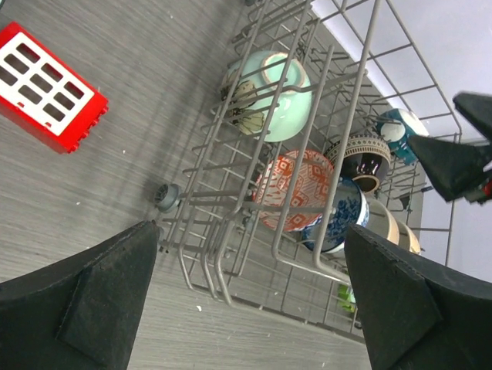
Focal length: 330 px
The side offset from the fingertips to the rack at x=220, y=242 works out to twenty-five millimetres left.
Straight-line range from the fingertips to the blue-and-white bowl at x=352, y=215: three hundred thirty-three millimetres.
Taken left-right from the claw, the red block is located one hundred ninety-eight millimetres left.
